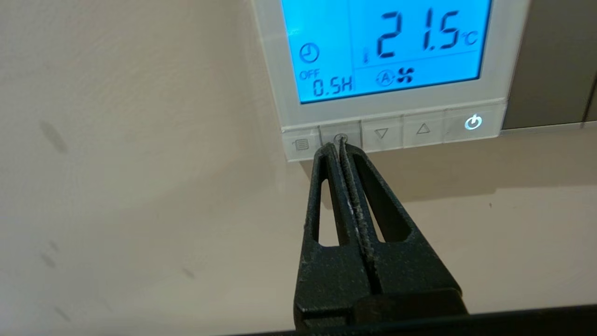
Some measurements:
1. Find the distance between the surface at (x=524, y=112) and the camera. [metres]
About 0.107 m
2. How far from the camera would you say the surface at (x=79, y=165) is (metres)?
About 0.146 m
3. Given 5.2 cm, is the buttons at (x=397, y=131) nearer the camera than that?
No
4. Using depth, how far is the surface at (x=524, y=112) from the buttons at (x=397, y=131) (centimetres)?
About 4.5 cm
